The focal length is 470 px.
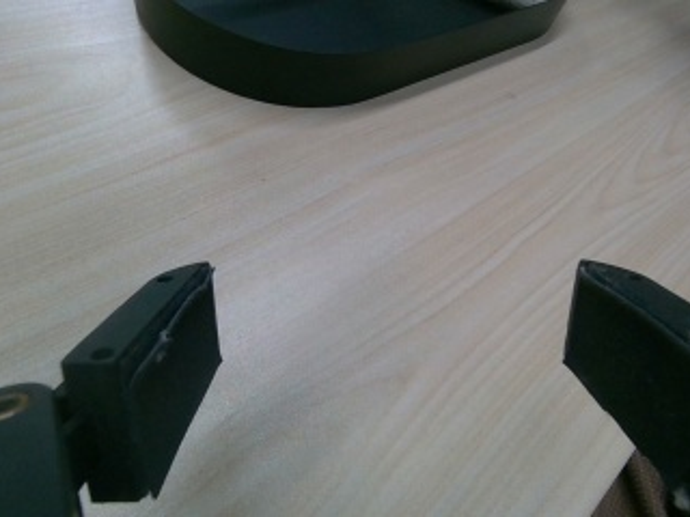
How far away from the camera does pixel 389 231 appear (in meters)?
0.19

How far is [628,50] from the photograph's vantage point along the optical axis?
327 mm

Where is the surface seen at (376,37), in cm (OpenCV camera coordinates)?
(1.7, -12.3, 25.8)

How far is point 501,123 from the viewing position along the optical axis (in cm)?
24.5

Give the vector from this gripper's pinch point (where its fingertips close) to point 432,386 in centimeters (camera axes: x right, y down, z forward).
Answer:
(1.9, 3.7, 4.5)

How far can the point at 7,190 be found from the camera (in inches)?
6.27

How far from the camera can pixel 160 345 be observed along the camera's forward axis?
0.233 feet

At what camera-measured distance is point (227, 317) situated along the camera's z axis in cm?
15.4

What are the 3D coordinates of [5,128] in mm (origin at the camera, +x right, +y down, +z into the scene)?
(-126, -49, 172)

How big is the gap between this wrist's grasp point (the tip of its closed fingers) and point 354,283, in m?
0.06

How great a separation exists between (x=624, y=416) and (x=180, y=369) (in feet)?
0.26

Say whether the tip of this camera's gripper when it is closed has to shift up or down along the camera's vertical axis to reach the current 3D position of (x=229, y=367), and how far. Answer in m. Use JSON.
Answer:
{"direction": "down", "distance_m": 0.027}

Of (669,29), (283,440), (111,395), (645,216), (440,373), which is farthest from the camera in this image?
(669,29)

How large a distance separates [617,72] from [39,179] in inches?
13.21

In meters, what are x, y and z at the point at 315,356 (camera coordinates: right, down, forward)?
(-0.010, 0.032, 0.154)

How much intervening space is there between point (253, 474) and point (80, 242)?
0.10 meters

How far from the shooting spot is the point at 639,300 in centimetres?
7.9

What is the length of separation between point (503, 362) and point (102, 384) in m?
0.14

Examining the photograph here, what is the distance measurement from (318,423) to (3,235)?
0.388 feet

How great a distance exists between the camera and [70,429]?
61mm

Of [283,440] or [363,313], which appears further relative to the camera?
[363,313]

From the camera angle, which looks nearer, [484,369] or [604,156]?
[484,369]

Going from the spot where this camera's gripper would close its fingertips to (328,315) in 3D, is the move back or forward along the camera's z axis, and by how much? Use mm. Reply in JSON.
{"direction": "forward", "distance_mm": 50}

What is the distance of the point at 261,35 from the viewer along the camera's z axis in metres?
0.23

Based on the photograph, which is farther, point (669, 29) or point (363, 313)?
point (669, 29)

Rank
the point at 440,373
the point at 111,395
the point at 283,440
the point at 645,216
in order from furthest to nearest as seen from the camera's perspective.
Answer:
the point at 645,216
the point at 440,373
the point at 283,440
the point at 111,395
